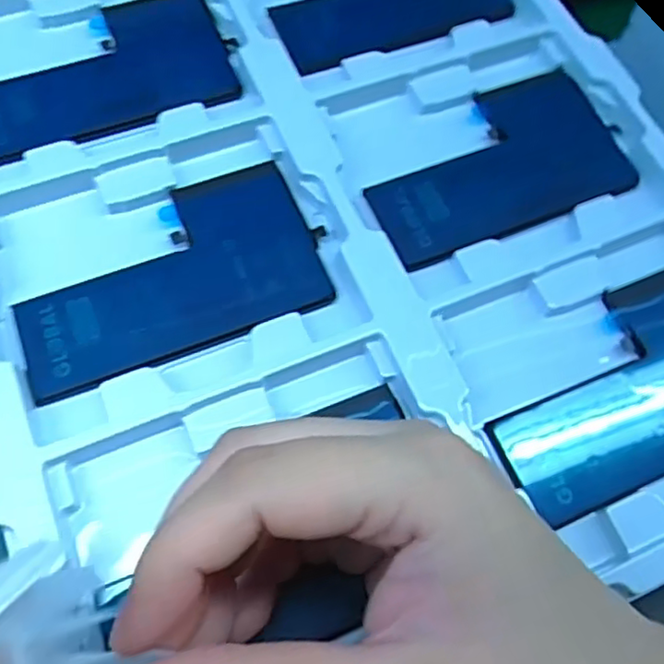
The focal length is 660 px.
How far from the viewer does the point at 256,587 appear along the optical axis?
177 millimetres

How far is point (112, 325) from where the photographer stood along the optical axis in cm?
23.0

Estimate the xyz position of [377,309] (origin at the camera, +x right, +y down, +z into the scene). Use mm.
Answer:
(16, -8, 232)

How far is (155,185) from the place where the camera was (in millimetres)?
254

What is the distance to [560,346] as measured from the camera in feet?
0.80

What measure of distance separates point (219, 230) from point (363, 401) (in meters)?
0.09

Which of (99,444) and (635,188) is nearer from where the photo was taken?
(99,444)

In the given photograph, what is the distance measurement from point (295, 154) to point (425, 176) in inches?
2.09

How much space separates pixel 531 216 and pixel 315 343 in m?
0.10

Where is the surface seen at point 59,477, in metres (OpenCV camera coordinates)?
(-0.085, 0.045, 0.206)

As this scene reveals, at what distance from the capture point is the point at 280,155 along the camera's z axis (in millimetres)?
264

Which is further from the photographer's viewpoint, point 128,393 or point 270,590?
point 128,393

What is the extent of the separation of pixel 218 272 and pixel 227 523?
0.416 feet

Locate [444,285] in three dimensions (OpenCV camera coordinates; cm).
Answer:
(4.1, -1.7, 24.2)

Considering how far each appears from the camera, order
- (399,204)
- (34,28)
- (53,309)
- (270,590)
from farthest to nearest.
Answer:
1. (34,28)
2. (399,204)
3. (53,309)
4. (270,590)

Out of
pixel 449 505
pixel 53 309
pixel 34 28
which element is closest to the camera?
pixel 449 505

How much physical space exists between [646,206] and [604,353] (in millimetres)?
66

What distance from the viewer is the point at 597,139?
0.932 feet

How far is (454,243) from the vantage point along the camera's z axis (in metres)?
0.25

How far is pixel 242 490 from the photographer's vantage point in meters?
0.13

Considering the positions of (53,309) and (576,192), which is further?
(576,192)

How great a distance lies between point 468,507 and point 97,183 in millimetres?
191

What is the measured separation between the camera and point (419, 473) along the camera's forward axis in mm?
135
